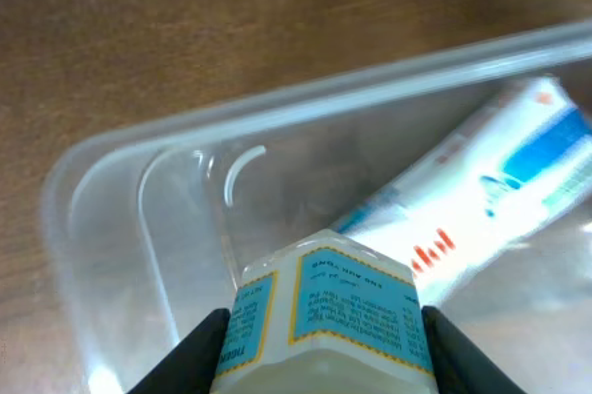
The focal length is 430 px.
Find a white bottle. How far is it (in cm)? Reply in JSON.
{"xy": [326, 349], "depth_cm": 7.1}
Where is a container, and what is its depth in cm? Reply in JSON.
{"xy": [187, 192], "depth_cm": 19.9}
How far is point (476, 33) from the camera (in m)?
0.19
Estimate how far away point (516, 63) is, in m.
0.19
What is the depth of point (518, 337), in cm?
21.2
